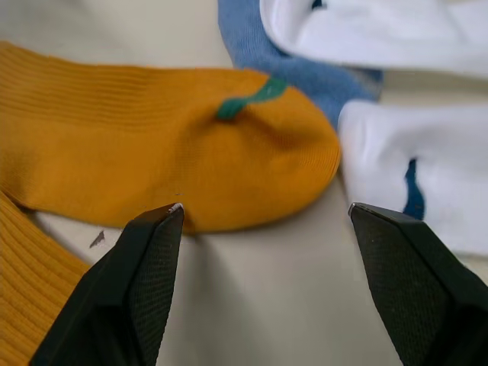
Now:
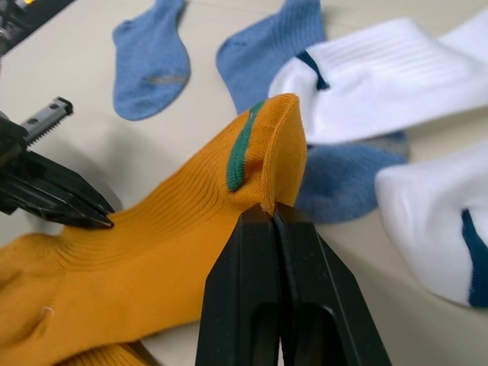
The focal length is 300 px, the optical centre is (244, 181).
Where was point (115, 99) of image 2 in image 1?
out of view
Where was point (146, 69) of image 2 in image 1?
out of view
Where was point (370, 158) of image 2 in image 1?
[344, 86]
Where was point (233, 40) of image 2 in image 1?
out of view
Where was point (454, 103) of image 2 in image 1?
[436, 63]
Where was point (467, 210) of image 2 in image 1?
[416, 157]
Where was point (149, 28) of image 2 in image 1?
out of view
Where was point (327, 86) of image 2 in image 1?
[325, 6]
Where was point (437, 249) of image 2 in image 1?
[380, 181]
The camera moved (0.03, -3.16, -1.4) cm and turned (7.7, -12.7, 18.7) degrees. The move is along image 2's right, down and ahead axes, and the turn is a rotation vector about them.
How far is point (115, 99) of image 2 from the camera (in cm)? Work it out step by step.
Same point in image 1: out of view, so can't triangulate
Depth ≈ 27.0 cm
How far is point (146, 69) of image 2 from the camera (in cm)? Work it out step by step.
Same point in image 1: out of view, so can't triangulate
Depth ≈ 27.5 cm
